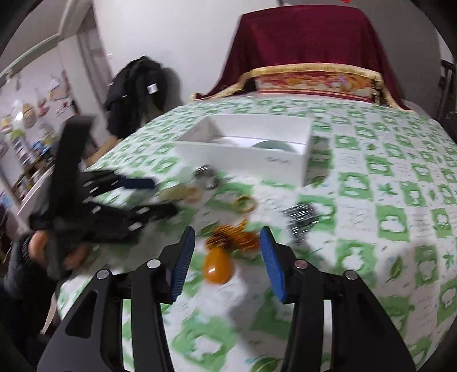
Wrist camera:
Tell me the width of the amber pendant in the real world.
Answer:
1.0 inches
How far away from the viewer does the amber pendant sit?
Answer:
5.0 inches
